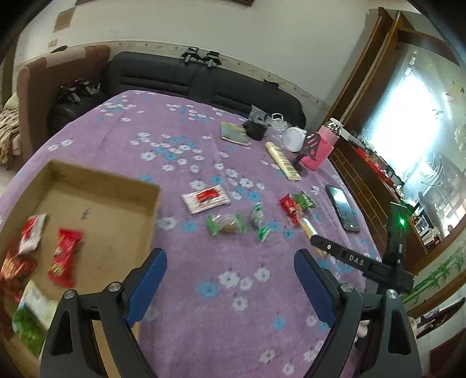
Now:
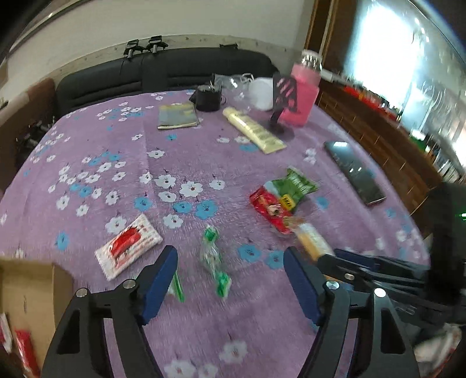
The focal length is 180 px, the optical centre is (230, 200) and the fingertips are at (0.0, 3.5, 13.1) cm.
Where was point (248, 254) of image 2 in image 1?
[274, 226]
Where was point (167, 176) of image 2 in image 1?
[232, 170]
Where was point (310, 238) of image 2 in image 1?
[309, 226]
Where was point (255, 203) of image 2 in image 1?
[282, 203]
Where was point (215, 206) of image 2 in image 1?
[259, 196]
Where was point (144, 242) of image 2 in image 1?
[221, 199]
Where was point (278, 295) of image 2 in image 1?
[288, 252]
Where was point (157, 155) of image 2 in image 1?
[224, 156]
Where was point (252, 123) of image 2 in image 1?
[284, 157]
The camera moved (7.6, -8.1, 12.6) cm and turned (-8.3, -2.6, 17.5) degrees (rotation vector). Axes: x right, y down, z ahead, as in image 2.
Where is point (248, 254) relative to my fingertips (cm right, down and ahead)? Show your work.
In image 1: (274, 226)
Lens distortion: small
With the camera's turn undone = (274, 226) rotated by (8.3, 2.6, -17.5) degrees = (284, 185)
Shift in y = 185 - 254 = -69 px
Pixels from centre = 185 - 200 = -15 px
Depth = (focal length · move down - pixels from centre · move ahead) / shift = (180 · (-8.1) - (-15) · 12.6) / (-69) = (-1458 - (-189)) / (-69) = -1269 / (-69) = 18.4 cm
Right of the camera ≈ 2.0 cm
Down from the camera ≈ 5.7 cm
Offset = (right, down, depth) - fingertips = (2.0, 5.7, 18.4) - (0.0, 3.5, 13.1) = (2.0, 2.2, 5.3) cm
Between the fingers? no
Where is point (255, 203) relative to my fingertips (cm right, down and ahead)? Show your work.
In image 1: (282, 203)
Lens distortion: small
With the camera's turn undone = (282, 203) rotated by (8.3, 2.6, -17.5) degrees = (286, 159)
Shift in y = 159 - 203 = -44 px
Pixels from centre = 159 - 200 = -41 px
Depth = (focal length · move down - pixels from centre · move ahead) / shift = (180 · (-8.1) - (-41) · 12.6) / (-44) = (-1458 - (-516.6)) / (-44) = -941.4 / (-44) = 21.4 cm
Right of the camera = (x - centre x) · depth / focal length = (255 - 230) · 21.4 / 180 = 3.0 cm
Down from the camera = (y - centre y) · depth / focal length = (203 - 200) · 21.4 / 180 = 0.4 cm
Offset = (right, down, depth) - fingertips = (3.0, 0.4, 21.4) - (0.0, 3.5, 13.1) = (3.0, -3.1, 8.3) cm
Between the fingers? no
